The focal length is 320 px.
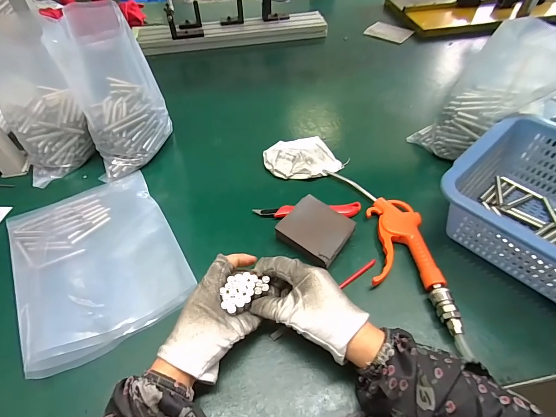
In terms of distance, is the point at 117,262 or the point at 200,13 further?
the point at 200,13

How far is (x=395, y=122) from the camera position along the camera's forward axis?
63.3 centimetres

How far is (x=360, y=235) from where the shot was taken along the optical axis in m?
0.44

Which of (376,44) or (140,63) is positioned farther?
(376,44)

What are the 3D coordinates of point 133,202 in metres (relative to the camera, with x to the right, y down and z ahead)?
(-0.215, -0.009, 0.478)

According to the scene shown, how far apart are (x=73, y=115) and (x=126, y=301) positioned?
316mm

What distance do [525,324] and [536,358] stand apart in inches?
1.39

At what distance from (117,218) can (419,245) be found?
0.41 meters

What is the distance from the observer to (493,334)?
354 millimetres

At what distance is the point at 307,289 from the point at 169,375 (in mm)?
143

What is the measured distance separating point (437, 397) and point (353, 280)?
0.501 ft

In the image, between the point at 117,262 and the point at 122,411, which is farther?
the point at 117,262

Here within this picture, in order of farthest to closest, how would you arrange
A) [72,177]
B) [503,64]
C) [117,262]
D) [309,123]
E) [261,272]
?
[309,123], [72,177], [503,64], [117,262], [261,272]

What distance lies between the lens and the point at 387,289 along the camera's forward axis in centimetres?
38.9

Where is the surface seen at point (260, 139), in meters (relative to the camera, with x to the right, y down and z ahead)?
(-0.031, -0.124, 0.577)

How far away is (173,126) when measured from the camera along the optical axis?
24.20 inches

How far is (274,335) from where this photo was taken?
354 millimetres

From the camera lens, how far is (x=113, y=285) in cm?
38.4

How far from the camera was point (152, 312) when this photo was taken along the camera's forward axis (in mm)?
363

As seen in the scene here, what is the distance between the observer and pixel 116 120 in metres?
0.49

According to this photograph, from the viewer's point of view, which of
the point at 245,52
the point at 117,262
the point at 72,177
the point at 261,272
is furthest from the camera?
the point at 245,52

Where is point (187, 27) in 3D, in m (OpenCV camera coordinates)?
(-0.239, -0.473, 0.843)

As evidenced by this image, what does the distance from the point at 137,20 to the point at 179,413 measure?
103.7 centimetres
